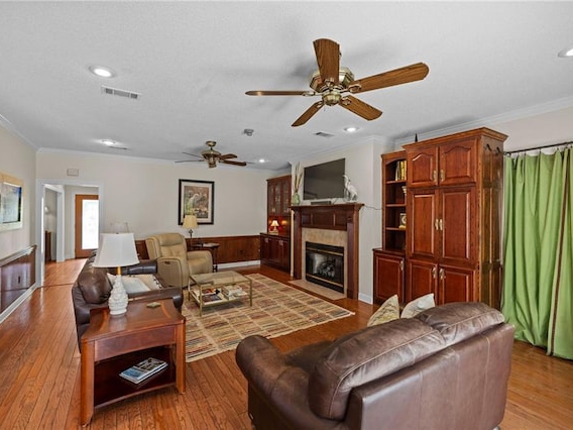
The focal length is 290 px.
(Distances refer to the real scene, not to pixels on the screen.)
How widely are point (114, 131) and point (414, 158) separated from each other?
168 inches

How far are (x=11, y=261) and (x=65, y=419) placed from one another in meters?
2.99

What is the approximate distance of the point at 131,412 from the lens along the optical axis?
2031mm

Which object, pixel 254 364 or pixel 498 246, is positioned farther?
pixel 498 246

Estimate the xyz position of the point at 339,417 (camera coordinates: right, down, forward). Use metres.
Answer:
(0.20, 0.77, 1.11)

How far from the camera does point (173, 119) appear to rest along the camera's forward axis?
365 centimetres

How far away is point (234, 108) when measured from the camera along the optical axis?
3277 millimetres

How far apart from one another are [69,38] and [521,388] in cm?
429

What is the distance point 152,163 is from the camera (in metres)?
6.36

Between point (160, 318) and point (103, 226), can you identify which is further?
point (103, 226)

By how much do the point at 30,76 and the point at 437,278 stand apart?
4622 mm

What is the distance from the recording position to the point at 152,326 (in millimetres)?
2079

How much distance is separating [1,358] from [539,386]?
4760 millimetres

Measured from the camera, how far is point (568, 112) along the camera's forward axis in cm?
297

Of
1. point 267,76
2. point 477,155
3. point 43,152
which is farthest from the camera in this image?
point 43,152

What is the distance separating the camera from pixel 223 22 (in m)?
1.78

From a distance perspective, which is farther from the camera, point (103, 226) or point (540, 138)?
point (103, 226)

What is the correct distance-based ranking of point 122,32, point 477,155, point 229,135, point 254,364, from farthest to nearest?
point 229,135 > point 477,155 > point 122,32 > point 254,364

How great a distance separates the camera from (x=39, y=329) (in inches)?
133

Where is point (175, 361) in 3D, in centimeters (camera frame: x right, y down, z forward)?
(-96, 126, 248)

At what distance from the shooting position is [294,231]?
242 inches

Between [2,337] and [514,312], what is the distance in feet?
18.6

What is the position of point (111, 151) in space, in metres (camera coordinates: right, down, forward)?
(-3.42, -1.23, 5.64)
